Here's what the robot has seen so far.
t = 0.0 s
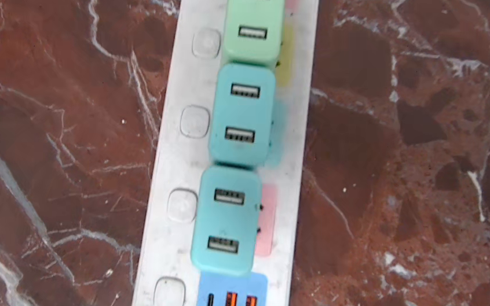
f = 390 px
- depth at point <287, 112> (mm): 215
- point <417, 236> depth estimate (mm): 246
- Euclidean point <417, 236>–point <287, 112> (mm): 105
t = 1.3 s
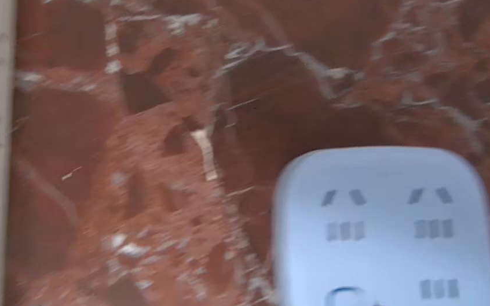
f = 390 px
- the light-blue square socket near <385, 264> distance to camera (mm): 199
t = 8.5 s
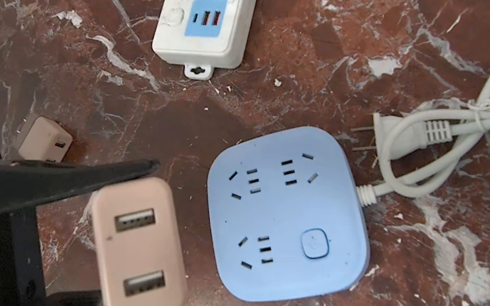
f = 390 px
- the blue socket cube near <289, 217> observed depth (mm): 264
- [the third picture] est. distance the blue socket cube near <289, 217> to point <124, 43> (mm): 244
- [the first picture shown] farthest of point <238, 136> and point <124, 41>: point <124, 41>
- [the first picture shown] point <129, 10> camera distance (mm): 243
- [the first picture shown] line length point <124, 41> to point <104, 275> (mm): 135
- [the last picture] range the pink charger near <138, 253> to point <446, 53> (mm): 249
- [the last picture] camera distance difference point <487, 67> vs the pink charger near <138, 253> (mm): 146
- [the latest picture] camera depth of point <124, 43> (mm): 388
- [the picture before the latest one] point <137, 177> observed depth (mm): 214
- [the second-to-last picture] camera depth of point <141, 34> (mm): 218
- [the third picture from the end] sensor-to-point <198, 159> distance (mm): 209
